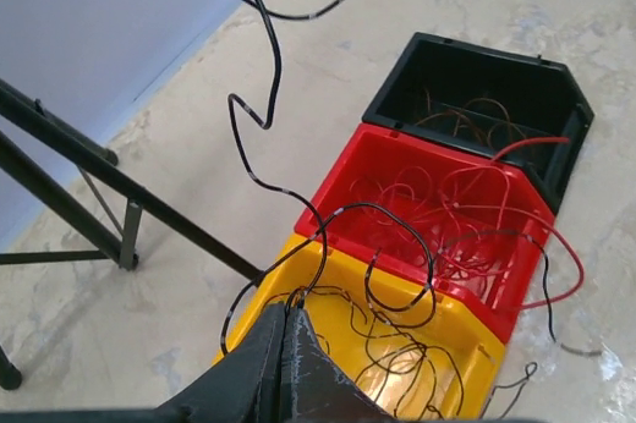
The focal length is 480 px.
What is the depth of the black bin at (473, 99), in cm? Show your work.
Real size ≈ 18.2 cm
Edges: (398, 61), (580, 149)
Apparent size = √((580 − 398)² + (149 − 61)²) = 202 px
Distance = focal length × real size / apparent size = 480 × 18.2 / 202 = 43.2 cm
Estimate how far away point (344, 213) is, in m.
0.42
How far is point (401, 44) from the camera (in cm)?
56.5
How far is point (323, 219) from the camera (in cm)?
39.4
